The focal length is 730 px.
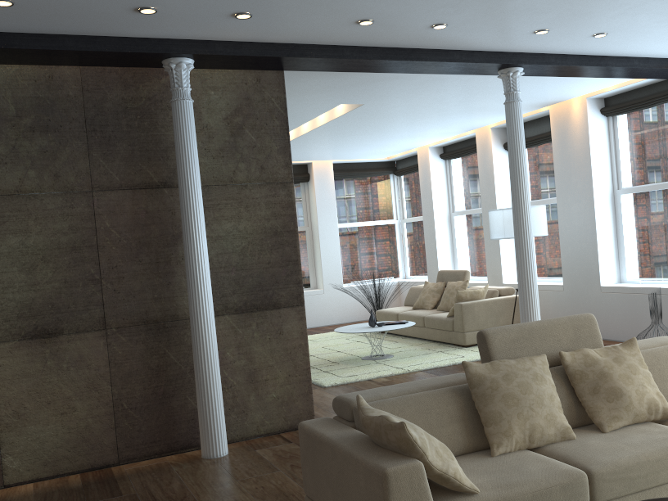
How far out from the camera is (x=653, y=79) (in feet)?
26.2

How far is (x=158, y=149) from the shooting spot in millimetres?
5511

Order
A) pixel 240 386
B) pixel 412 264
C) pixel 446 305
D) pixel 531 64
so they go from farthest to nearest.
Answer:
pixel 412 264
pixel 446 305
pixel 531 64
pixel 240 386

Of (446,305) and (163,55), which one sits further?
(446,305)

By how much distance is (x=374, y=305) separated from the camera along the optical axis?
1231 centimetres

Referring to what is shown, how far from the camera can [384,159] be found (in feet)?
45.3

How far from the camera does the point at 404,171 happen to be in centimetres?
1374

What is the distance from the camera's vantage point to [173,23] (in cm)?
481

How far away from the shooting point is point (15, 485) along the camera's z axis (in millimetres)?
5082

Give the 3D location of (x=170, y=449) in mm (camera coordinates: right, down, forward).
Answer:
(-1224, 1491, 5483)

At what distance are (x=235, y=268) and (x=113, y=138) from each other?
1312 millimetres

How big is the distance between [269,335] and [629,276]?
517 cm

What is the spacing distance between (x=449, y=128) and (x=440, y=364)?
3.88 m

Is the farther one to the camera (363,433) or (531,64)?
(531,64)

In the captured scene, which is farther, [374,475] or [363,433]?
[363,433]

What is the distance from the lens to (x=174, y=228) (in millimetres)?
5541

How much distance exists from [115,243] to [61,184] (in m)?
0.55

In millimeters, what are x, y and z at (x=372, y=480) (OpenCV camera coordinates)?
(155, 914, 2868)

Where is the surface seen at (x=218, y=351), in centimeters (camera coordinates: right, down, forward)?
(-89, 78, 564)

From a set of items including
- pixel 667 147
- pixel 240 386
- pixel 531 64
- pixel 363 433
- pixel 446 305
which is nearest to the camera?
pixel 363 433

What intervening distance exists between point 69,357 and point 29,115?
1722 millimetres

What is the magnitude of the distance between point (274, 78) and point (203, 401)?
259 centimetres

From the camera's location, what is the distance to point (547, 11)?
16.9 ft
